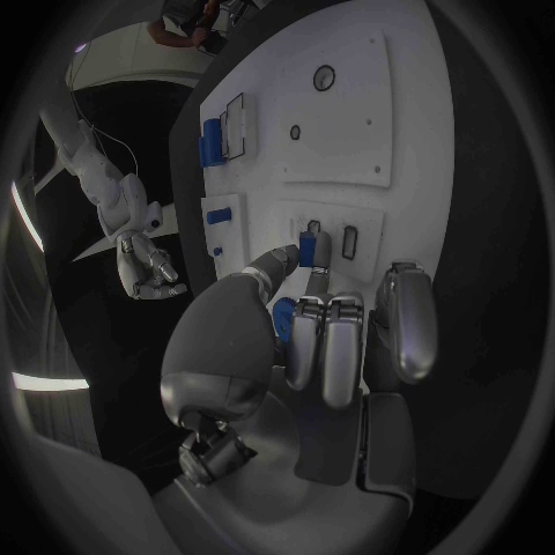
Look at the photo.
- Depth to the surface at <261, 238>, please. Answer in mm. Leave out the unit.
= 212
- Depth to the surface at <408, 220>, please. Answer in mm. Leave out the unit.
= 96
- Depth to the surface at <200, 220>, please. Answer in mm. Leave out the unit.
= 338
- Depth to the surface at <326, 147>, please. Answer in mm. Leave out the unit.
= 116
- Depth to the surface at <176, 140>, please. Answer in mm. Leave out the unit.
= 353
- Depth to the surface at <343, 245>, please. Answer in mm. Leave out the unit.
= 133
